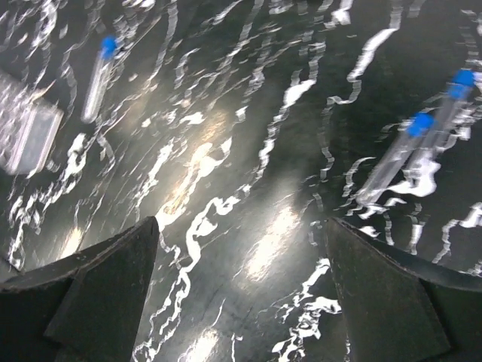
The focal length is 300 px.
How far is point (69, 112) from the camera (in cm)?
33.0
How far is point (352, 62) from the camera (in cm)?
24.5
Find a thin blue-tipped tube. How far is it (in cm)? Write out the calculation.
Position in the image: (104, 60)
Endpoints: (88, 122), (111, 36)
Span in pixels = √((111 - 88)² + (122 - 36)²) = 89 px
Physical span ≈ 9.4 cm
Distance = focal length · physical span / span in pixels = 300 · 9.4 / 89 = 31.7 cm
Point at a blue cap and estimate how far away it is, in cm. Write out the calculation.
Position in the image: (424, 121)
Endpoints: (413, 136), (427, 114)
Span in pixels = √((427 - 413)² + (136 - 114)²) = 26 px
Physical span ≈ 1.9 cm
Distance = focal length · physical span / span in pixels = 300 · 1.9 / 26 = 21.9 cm
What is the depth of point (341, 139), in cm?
25.4
